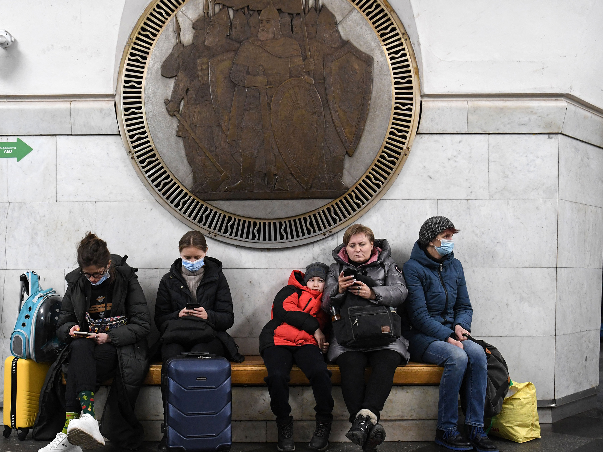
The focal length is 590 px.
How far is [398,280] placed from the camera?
13.6 ft

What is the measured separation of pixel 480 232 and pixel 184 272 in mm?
2298

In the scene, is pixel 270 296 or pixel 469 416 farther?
pixel 270 296

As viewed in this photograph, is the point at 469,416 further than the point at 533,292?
No

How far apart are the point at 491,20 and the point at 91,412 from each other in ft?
13.1

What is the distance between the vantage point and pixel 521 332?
15.2 ft

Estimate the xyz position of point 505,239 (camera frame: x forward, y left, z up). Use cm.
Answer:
(466, -158, -10)

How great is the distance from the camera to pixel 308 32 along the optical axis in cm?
451

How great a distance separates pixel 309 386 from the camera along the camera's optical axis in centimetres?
399

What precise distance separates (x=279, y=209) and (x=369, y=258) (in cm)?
85

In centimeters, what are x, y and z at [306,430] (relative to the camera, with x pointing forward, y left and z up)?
(399, -3, -137)

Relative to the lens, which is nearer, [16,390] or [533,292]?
[16,390]

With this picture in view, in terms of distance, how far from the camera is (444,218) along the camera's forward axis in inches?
165

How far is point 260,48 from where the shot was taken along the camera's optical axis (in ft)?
14.7

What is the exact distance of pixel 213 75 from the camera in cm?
447

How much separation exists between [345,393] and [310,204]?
1484 mm

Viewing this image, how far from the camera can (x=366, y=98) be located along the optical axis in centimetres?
455

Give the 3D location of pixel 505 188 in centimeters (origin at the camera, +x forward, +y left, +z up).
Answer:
(466, -158, 30)

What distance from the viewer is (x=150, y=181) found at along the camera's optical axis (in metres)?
4.53

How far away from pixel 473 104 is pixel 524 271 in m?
1.35

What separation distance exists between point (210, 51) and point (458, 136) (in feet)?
6.69
